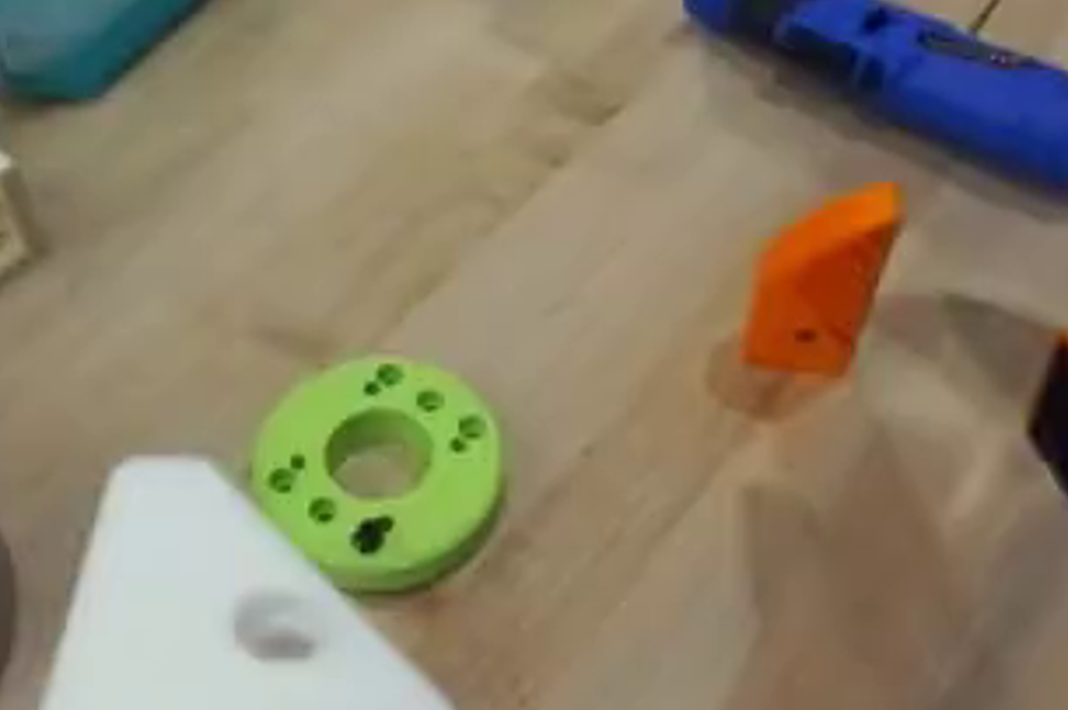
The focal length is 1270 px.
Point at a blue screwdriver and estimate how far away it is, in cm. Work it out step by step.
Location: (975, 96)
Edges: (916, 129), (960, 30)
Apparent span = √((960 − 916)² + (129 − 30)²) = 108 px
Actual span ≈ 4.5 cm
Depth = focal length × actual span ÷ apparent span = 1270 × 4.5 ÷ 108 = 52.9 cm
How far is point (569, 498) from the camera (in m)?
0.457
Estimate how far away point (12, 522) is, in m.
0.456
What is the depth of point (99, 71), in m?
0.595
